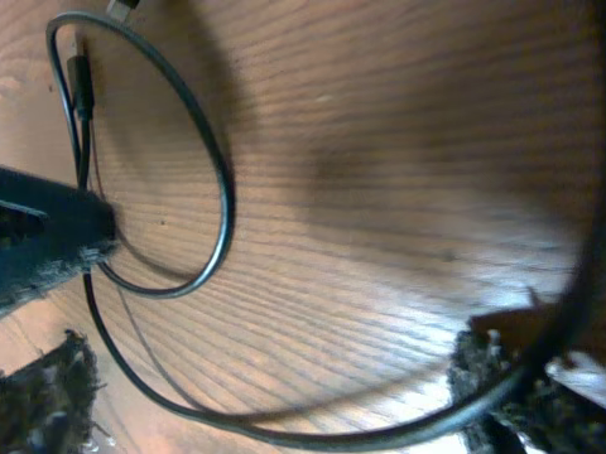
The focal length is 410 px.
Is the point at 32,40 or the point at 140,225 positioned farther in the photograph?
the point at 32,40

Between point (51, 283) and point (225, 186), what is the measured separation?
0.065m

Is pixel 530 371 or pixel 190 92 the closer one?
pixel 530 371

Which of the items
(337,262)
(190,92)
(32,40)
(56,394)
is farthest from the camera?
(32,40)

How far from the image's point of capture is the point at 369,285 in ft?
0.376

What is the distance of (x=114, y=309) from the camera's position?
0.238 metres

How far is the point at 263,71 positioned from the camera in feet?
0.418

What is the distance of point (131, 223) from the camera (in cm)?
20.4

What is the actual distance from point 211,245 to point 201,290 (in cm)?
2.3

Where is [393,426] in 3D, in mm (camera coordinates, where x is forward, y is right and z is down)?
(117, 25, 56)

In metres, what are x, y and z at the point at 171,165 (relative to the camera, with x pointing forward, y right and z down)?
(0.171, -0.057, -0.026)

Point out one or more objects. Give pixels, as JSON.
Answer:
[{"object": "black cable", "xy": [225, 215]}]

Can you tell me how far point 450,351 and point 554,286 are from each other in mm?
29

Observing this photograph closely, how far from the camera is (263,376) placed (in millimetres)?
152

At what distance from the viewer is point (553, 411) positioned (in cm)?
7.2

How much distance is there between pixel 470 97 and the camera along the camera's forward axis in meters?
0.090

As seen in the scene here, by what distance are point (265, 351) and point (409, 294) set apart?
0.065m

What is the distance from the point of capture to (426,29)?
93 millimetres
